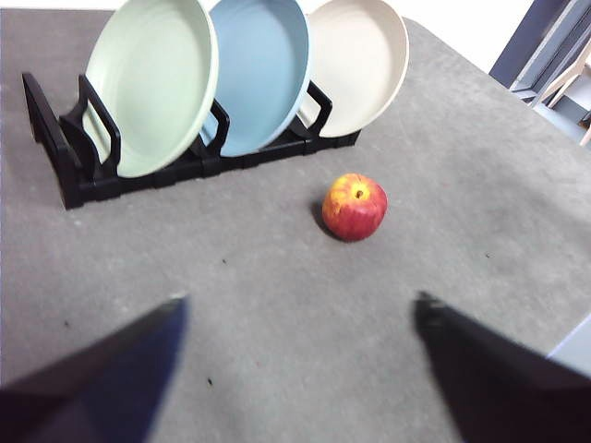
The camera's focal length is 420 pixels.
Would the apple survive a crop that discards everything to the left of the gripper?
Yes.

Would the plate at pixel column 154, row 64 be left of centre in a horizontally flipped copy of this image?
No.

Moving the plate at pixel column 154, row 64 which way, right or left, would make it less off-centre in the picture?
Right.

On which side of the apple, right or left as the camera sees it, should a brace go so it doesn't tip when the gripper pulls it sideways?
Left.

